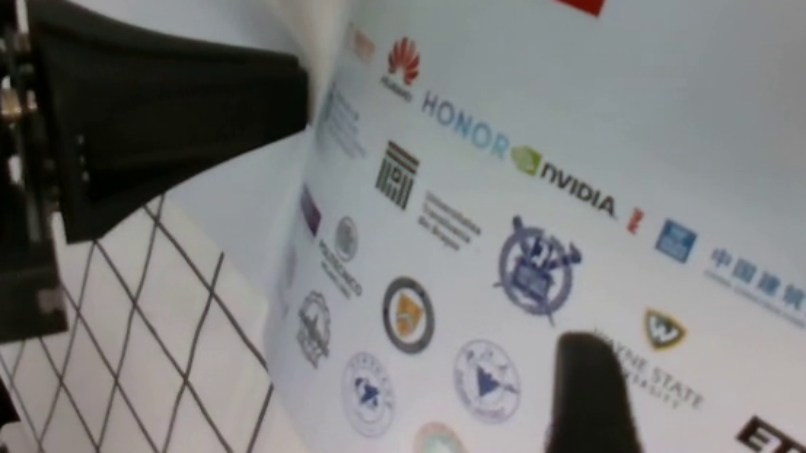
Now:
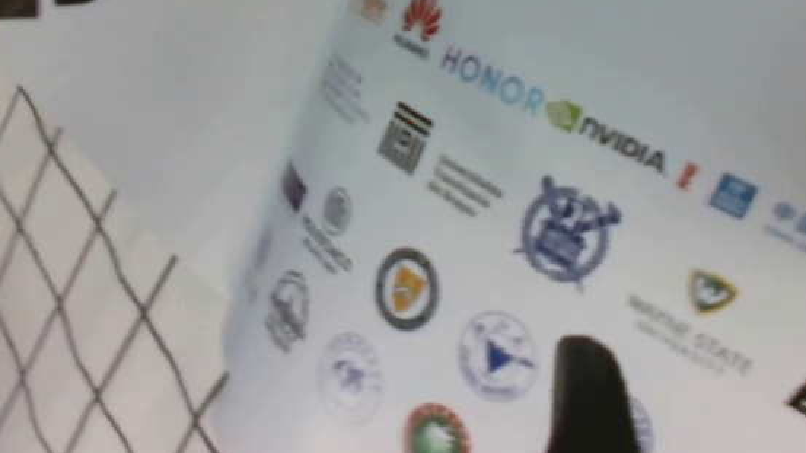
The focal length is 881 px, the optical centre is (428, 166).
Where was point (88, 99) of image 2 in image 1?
hidden
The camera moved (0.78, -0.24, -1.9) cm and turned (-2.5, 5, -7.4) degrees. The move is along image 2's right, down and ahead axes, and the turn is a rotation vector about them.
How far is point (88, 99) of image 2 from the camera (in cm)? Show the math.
Same point in image 1: hidden, so can't triangulate
Depth ≈ 33.4 cm
